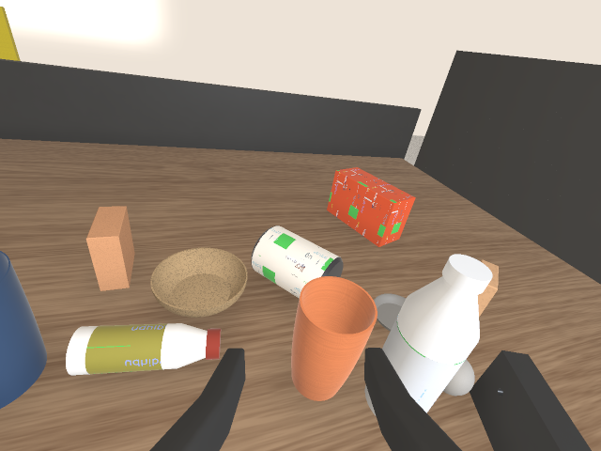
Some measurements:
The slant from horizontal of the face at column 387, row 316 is 0°.
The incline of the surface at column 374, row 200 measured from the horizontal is 90°.
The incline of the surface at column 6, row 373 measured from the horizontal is 88°.
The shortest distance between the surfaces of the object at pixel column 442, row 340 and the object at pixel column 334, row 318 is 1.9 cm.
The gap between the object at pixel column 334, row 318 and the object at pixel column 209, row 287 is 8.9 cm.
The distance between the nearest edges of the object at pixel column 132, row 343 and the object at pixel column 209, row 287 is 1.6 cm.
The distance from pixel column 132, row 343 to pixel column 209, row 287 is 13.0 cm.
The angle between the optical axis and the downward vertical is 59°.
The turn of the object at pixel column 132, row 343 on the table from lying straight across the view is 10°.
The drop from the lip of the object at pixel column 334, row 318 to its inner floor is 10.3 cm.
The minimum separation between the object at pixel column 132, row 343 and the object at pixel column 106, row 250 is 7.9 cm.
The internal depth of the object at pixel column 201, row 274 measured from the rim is 3.0 cm.
